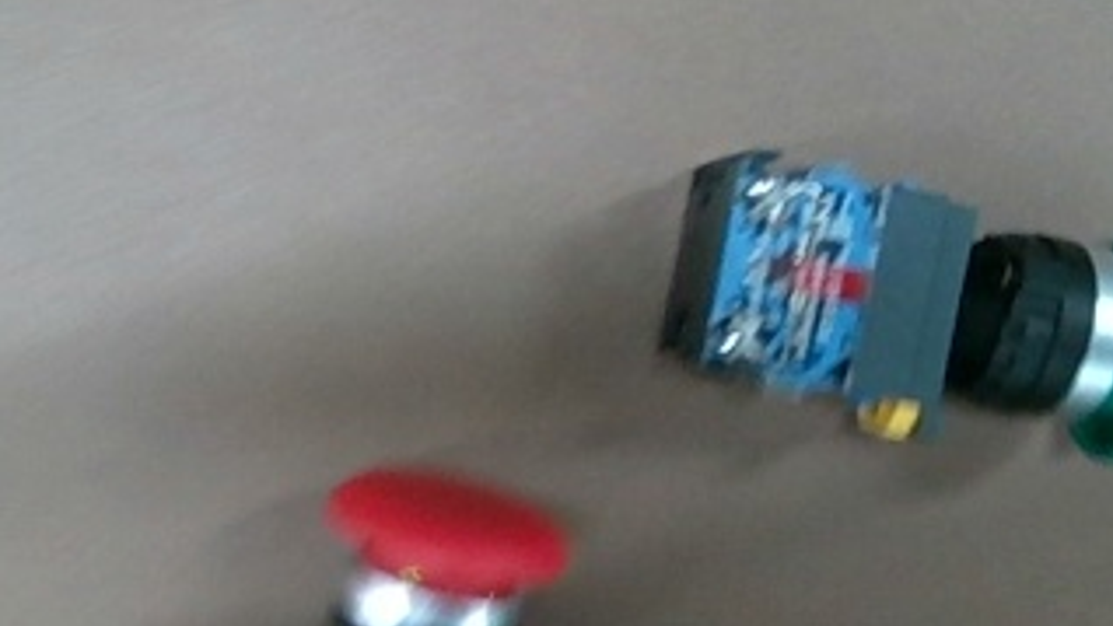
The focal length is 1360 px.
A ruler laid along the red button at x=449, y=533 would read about 3.8 centimetres.
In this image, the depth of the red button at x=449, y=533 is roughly 21.0 centimetres.
